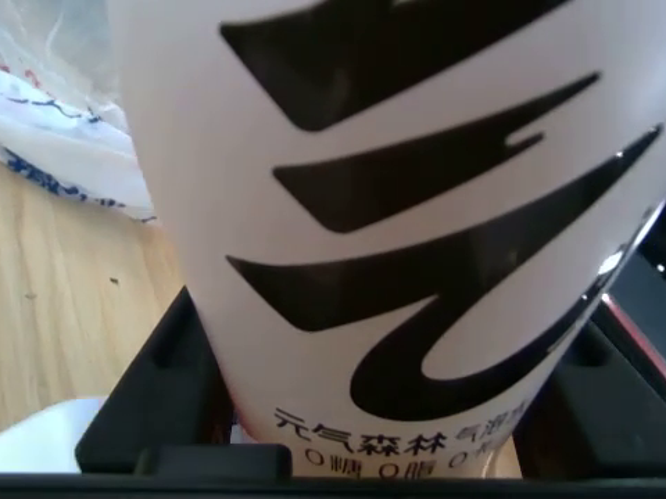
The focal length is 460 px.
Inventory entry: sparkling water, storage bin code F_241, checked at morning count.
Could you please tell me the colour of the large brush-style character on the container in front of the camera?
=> Black
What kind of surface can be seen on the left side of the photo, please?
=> A light wooden surface
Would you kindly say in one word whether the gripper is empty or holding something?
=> Holding
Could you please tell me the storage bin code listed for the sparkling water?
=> F_241
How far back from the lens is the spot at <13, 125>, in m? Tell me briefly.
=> I'd say 0.212 metres.
